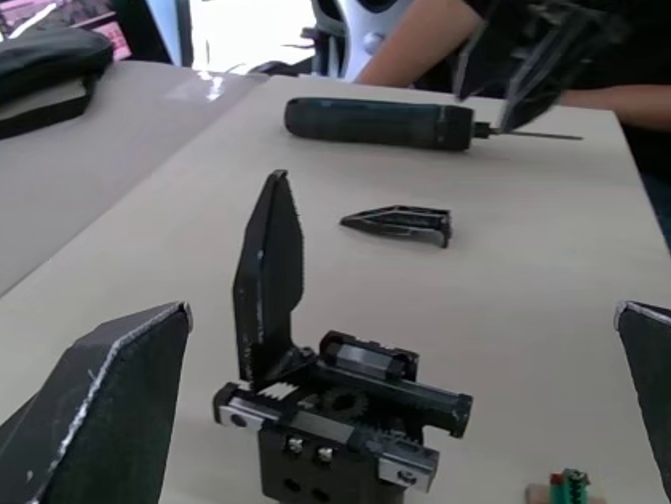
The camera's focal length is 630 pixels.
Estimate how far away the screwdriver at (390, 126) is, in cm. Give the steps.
Actual size ≈ 3.6 cm
Edge pixels: (389, 144), (392, 102)
Size in the image = √((392 − 389)² + (144 − 102)²) = 42 px
Distance from the camera = focal length × actual size ÷ size in the image = 630 × 3.6 ÷ 42 = 54.0 cm
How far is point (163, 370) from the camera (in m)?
0.090
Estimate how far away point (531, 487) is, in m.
0.261
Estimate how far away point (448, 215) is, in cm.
42.2
